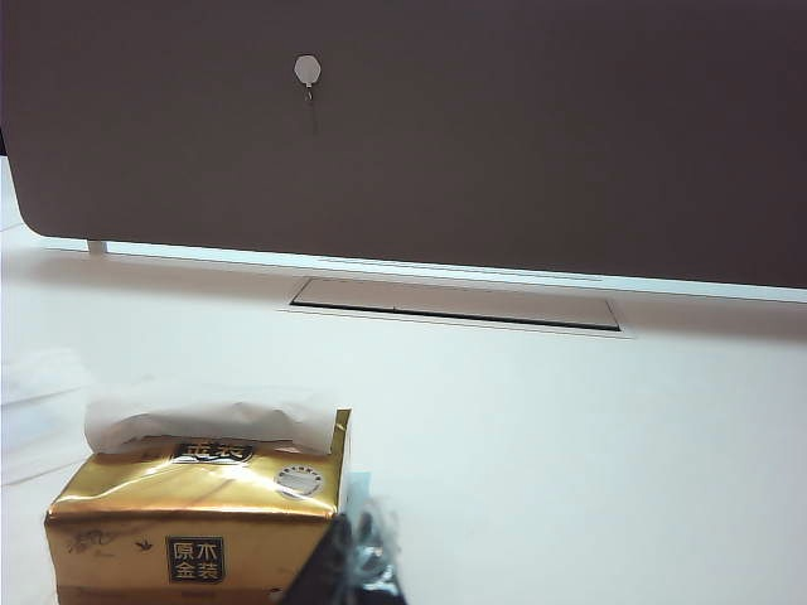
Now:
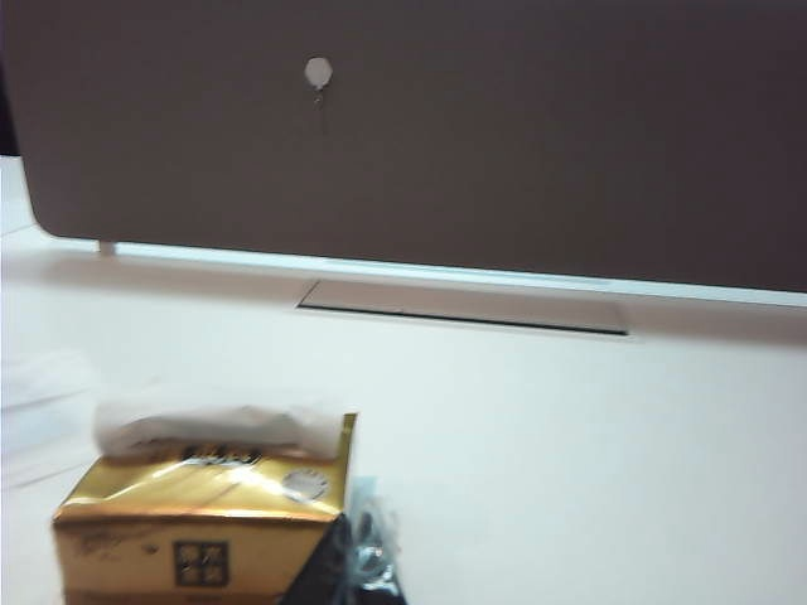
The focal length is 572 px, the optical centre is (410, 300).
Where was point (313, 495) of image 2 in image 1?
[307, 491]
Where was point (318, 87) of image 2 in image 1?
[307, 85]
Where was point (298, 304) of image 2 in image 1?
[290, 302]
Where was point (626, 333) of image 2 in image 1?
[621, 329]
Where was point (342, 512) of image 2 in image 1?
[340, 510]
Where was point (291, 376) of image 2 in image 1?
[285, 373]
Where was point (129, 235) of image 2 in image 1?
[119, 233]
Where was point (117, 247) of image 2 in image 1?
[107, 246]
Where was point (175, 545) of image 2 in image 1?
[169, 541]
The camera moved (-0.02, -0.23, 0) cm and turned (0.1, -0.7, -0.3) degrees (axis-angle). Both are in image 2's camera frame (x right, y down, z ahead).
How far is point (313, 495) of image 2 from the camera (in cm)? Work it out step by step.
In image 1: (307, 491)
Lens distortion: small
With the camera's turn undone = (307, 491) rotated by (-0.1, 0.7, 0.3) degrees = (313, 491)
Parallax in y = 491 - 495 = -4 px, too small to triangulate
Depth ~ 27.8 cm
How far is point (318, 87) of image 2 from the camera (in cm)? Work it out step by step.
In image 1: (307, 85)
Lens distortion: small
With the camera's turn undone = (307, 85) rotated by (-0.1, 0.7, 0.3) degrees = (315, 86)
Parallax in x = 315 - 318 = -3 px, too small to triangulate
Depth ~ 68.0 cm
